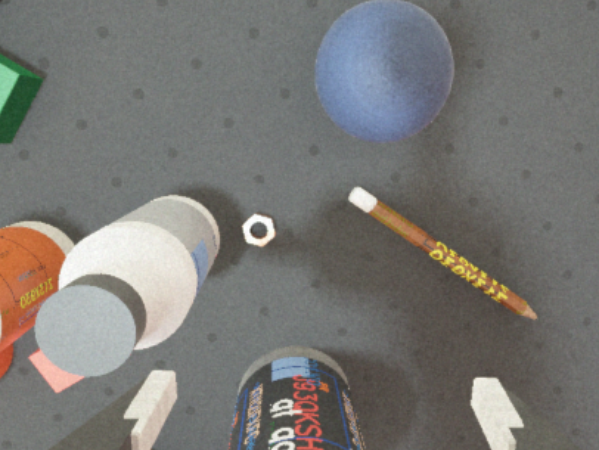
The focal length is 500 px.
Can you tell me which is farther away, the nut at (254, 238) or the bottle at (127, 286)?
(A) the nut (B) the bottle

(A)

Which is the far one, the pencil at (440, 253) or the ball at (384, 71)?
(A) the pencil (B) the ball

(A)

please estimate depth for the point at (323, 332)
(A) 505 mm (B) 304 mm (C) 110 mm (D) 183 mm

(B)

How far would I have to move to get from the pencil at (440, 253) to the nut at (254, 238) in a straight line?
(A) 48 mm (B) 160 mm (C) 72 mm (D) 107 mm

(D)

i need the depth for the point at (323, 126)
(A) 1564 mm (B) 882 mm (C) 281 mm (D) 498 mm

(C)

